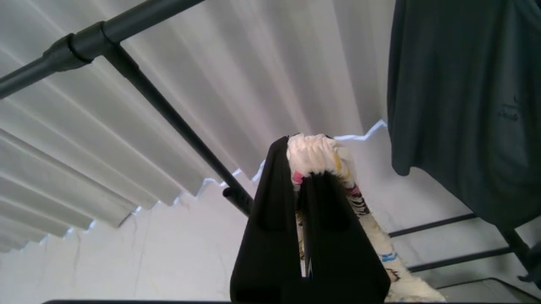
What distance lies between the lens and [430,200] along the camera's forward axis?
1116 millimetres

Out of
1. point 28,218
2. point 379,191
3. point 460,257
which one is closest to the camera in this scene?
point 460,257

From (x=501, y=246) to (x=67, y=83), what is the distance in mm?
1682

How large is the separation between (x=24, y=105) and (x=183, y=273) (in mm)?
993

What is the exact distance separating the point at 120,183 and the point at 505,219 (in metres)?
1.613

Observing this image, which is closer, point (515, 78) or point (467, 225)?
point (515, 78)

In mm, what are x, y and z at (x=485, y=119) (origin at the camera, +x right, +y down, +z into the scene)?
(383, -63, 477)

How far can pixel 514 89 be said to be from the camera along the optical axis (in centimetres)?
39.9

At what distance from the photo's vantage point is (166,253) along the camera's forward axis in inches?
57.34

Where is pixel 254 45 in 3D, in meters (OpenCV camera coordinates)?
(-0.049, -0.396, 0.984)

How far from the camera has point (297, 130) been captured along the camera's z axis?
135.2cm

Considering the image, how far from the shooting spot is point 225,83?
110.8 centimetres

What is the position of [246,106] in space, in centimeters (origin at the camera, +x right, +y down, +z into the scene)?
(-9.8, -21.3, 121.7)

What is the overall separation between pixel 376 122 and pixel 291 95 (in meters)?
0.509

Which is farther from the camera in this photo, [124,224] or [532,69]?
[124,224]

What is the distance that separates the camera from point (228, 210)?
4.801ft

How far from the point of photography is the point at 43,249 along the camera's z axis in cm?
182.1

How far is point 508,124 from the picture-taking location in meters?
0.446

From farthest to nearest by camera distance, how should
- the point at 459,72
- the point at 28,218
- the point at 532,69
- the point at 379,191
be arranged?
the point at 28,218
the point at 379,191
the point at 459,72
the point at 532,69

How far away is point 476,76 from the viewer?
0.431 metres

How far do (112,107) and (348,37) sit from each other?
989 millimetres

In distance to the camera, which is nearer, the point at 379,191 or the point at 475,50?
the point at 475,50

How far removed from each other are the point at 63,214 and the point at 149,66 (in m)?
1.236
